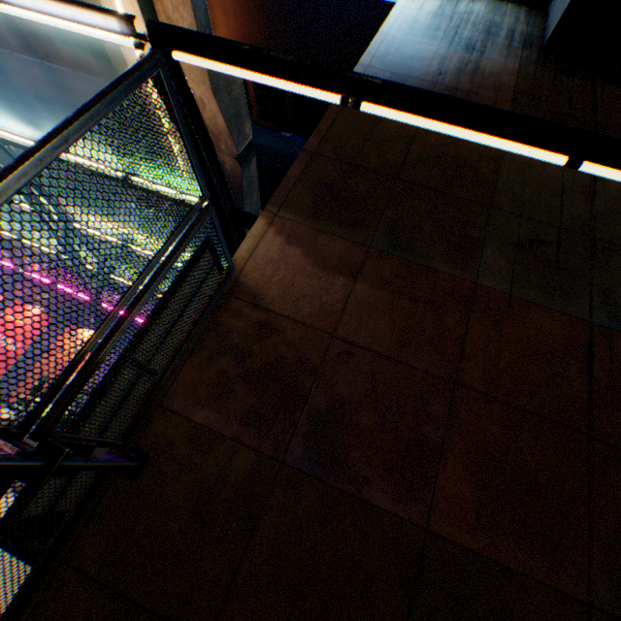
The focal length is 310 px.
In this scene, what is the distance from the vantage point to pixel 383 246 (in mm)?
4484

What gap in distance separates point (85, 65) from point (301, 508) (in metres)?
22.4

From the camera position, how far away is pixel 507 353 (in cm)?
381

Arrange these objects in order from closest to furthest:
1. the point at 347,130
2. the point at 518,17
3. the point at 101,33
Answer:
the point at 101,33 < the point at 347,130 < the point at 518,17

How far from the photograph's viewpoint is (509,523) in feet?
9.95

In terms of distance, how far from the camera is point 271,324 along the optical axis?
3896 mm

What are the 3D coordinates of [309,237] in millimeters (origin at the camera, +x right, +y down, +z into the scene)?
(-21, -1067, 4523)

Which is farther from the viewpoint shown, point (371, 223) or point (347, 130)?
point (347, 130)

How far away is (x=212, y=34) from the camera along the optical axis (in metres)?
10.3

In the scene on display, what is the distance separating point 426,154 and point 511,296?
288 cm

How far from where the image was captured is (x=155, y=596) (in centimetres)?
272

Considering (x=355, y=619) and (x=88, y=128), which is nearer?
(x=88, y=128)

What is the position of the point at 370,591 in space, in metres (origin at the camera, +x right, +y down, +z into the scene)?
(0.53, 2.51, 2.78)

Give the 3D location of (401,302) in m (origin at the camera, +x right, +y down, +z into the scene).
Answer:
(1.20, -0.11, 4.09)

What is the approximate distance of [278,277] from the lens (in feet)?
13.8

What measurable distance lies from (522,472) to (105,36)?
6.86 meters

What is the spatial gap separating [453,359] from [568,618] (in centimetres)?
241

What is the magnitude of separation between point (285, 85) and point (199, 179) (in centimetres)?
162

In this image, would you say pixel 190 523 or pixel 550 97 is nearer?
pixel 190 523

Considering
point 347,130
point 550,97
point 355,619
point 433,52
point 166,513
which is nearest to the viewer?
point 355,619

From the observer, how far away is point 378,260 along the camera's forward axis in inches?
172

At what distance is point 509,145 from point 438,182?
6.93 feet

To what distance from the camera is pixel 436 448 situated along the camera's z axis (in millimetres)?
3312
